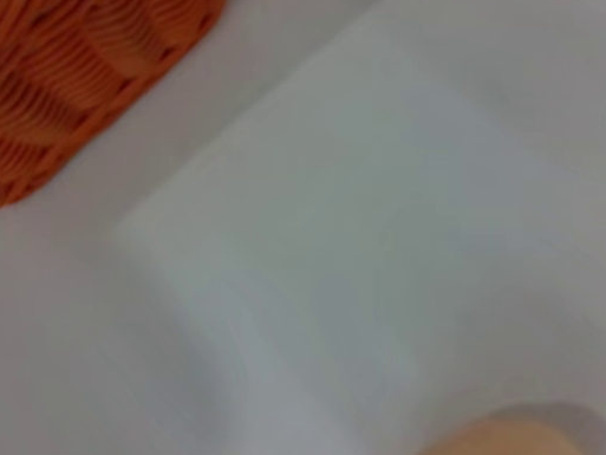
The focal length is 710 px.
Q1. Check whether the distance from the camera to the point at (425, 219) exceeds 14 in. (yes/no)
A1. No

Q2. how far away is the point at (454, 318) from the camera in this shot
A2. About 9.2 in

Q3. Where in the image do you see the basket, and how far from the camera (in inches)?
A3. (31, 60), 8.5 in

